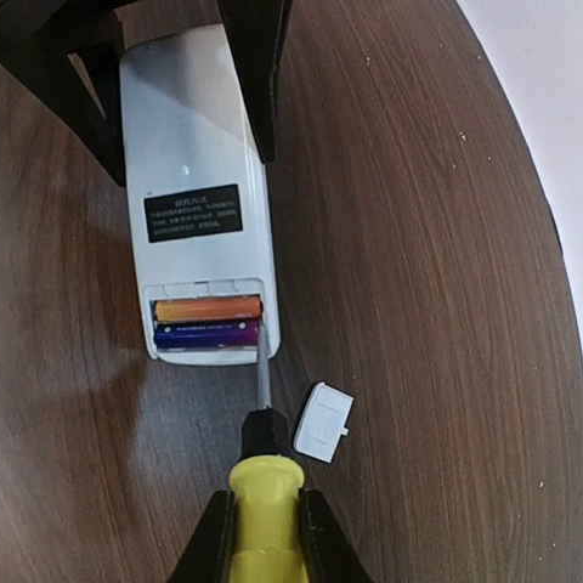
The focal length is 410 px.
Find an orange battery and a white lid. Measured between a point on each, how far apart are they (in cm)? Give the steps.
Orange battery: pixel (238, 306), depth ~ 15.3 cm
White lid: pixel (322, 422), depth ~ 26.6 cm
Offset across the image ~ 9.7 cm
Depth offset = 26.6 - 15.3 = 11.3 cm
Straight-line distance = sqrt(offset across the image**2 + depth offset**2) = sqrt(9.7**2 + 11.3**2) = 14.9 cm
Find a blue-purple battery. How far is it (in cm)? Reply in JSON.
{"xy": [236, 333], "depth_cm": 15.5}
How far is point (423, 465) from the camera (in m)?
0.297
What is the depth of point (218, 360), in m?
0.162
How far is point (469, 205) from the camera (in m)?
0.385
